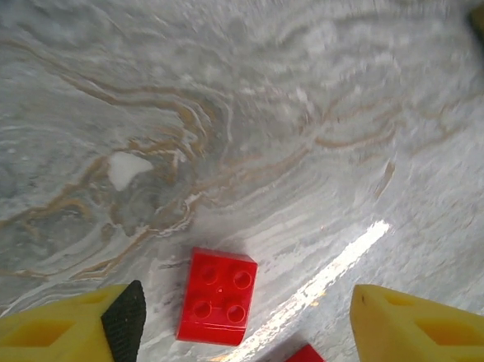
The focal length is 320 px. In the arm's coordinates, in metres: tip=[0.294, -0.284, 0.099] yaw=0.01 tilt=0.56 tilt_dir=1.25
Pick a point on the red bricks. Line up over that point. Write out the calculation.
Red bricks: at (218, 296)
Spot straight below the gripper: (219, 264)
Gap right in the picture ≈ -0.001 m
Gap up in the picture ≈ -0.015 m
Picture right, in the arm's axes = (cos(yaw), sin(yaw)) = (cos(0.01), sin(0.01)) = (1.000, 0.010)
Picture up, in the arm's axes = (-sin(yaw), cos(yaw)) = (-0.010, 1.000)
Move = gap right × picture right + gap up × picture up = -0.001 × (1.000, 0.010) + (-0.015) × (-0.010, 1.000) = (-0.001, -0.015) m
Target = tip + move = (0.294, -0.284) + (-0.001, -0.015) = (0.293, -0.299) m
Length of the move = √((-0.001)² + (-0.015)²) = 0.015 m
Lined up before the move (within 0.02 m)? 0.015 < 0.02, so yes
